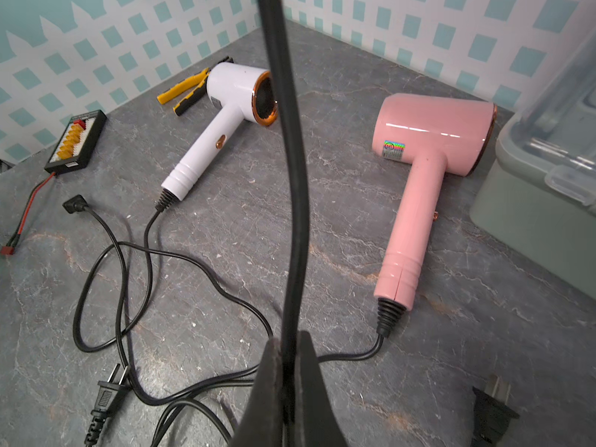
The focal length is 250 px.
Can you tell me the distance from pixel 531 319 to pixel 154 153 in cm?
52.8

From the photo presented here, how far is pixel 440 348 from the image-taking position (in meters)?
0.233

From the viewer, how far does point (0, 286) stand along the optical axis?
1.055 feet

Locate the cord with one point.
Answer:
(293, 154)

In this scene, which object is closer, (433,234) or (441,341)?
(441,341)

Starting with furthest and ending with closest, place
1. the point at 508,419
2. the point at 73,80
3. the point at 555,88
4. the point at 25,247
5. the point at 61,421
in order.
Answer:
the point at 73,80
the point at 25,247
the point at 61,421
the point at 508,419
the point at 555,88

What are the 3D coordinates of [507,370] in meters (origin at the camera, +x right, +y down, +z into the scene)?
(0.171, 0.112, 0.220)

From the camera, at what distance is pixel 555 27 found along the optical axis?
31.2cm

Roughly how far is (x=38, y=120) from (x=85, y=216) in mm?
328

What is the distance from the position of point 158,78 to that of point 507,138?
2.307ft

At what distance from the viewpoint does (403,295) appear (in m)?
0.228

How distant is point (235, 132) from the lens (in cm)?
41.5

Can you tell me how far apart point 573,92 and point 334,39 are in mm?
462

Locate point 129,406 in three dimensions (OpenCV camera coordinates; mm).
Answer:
(-164, 164, 237)

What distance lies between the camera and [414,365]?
229mm

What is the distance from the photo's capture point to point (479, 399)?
0.211 meters

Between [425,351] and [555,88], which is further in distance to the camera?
[425,351]

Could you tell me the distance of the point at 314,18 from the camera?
0.581 meters
